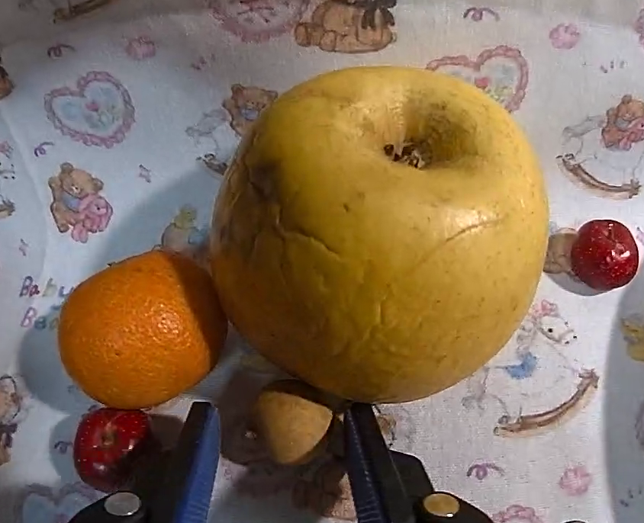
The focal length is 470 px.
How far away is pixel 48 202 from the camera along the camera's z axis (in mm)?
173

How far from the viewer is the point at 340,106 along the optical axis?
3.89 inches

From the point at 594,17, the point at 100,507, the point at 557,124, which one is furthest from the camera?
the point at 557,124

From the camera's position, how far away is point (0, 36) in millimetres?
116

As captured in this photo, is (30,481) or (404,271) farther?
(30,481)

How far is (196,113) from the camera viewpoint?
15.0 cm

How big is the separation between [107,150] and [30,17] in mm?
61

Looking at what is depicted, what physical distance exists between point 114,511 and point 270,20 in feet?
0.419

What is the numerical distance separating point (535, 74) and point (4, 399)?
219 mm

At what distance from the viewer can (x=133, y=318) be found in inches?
4.28

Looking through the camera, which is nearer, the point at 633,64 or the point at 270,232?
the point at 270,232

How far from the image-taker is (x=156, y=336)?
109 millimetres

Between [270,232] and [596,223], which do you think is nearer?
[270,232]

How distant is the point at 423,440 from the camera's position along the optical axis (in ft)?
0.412

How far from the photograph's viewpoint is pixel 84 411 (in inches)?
5.45

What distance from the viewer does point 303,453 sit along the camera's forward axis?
11.4 cm

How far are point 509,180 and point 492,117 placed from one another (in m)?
0.018

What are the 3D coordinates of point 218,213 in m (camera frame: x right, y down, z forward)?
(-0.024, -0.012, 0.109)

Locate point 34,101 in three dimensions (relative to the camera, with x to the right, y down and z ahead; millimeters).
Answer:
(-103, -61, 141)

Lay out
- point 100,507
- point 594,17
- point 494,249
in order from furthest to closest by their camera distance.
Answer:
point 594,17
point 494,249
point 100,507

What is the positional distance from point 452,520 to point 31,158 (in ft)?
0.617

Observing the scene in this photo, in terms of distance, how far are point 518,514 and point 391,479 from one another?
0.186ft

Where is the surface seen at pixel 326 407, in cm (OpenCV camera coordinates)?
(0.2, 3.7, 11.7)
